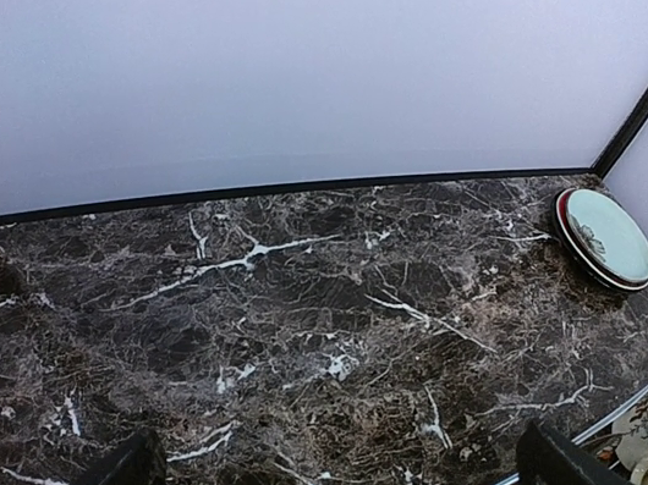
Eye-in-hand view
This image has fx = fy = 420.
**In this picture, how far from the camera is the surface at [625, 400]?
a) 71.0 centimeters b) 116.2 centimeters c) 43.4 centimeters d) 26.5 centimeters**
c)

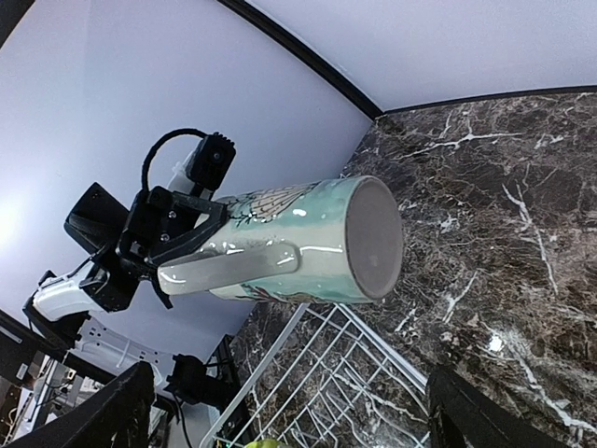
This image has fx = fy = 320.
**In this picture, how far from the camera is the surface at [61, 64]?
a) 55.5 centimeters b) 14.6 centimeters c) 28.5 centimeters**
a)

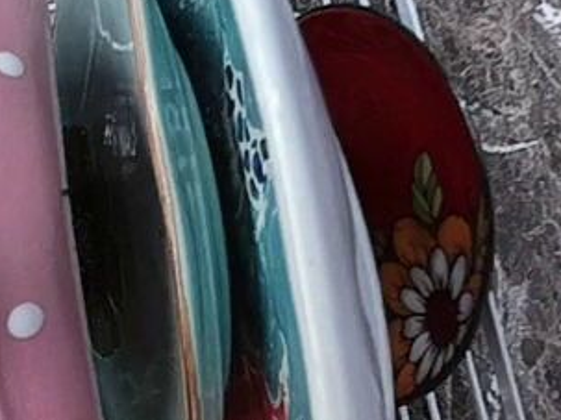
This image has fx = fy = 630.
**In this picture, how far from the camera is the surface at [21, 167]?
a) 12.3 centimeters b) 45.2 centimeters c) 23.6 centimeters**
a)

